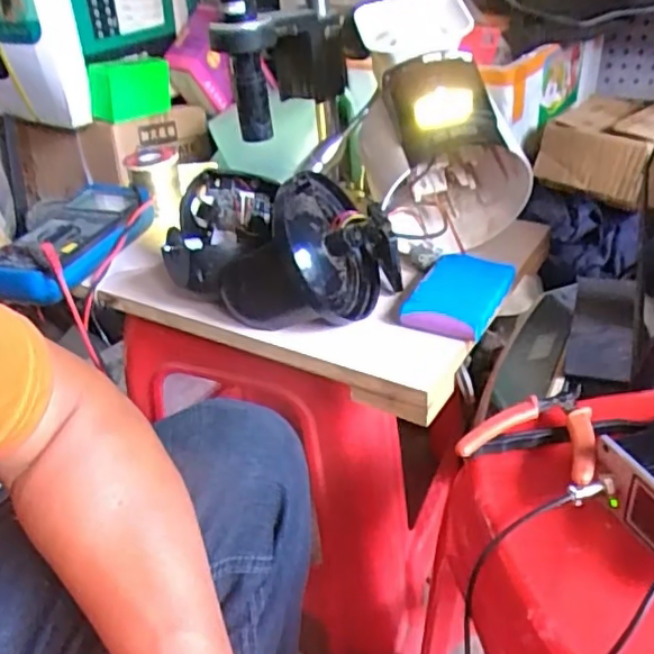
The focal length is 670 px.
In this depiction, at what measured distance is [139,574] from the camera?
336 millimetres

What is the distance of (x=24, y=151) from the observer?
145.4cm

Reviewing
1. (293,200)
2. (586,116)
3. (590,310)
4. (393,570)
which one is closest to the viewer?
(293,200)

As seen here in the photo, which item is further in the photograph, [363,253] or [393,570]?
[393,570]

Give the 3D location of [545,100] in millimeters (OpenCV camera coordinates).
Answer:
(386, -400, 1179)

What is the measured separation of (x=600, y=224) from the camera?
3.608ft

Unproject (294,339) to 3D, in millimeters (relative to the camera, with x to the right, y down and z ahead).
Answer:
(-27, 11, 570)

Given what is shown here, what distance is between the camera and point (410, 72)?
1.862ft

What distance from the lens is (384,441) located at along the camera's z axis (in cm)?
65.7

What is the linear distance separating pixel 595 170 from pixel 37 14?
3.446 ft

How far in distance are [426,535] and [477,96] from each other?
493 millimetres

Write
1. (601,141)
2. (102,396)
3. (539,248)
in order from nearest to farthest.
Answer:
(102,396) → (539,248) → (601,141)

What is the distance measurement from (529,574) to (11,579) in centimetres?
31.8

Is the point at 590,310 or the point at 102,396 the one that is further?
the point at 590,310

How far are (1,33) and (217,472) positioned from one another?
119.4 cm

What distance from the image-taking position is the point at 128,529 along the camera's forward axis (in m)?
0.35

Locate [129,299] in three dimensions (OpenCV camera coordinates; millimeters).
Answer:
(-190, -27, 643)

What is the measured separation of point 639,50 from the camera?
1348 millimetres

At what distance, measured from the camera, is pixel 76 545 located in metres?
0.35

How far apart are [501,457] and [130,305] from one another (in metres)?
0.38

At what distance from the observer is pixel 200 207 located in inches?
26.27

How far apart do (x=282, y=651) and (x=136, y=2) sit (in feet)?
4.34

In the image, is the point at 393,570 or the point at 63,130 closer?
the point at 393,570
